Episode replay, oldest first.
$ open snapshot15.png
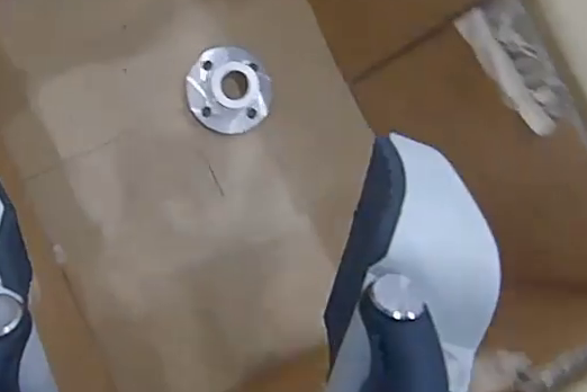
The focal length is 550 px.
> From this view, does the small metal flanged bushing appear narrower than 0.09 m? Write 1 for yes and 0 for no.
1
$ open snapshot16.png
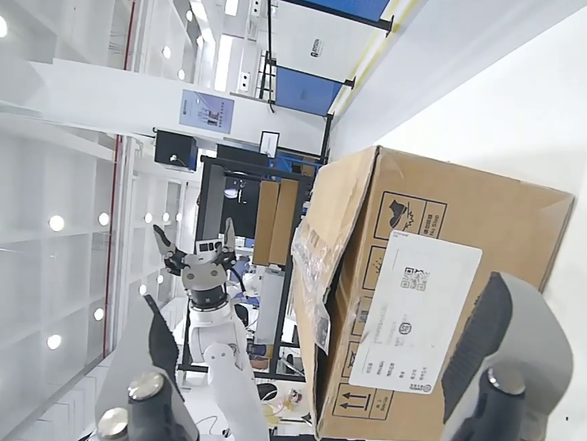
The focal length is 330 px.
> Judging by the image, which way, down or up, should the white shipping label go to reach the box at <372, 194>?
up
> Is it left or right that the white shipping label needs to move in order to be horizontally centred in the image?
left
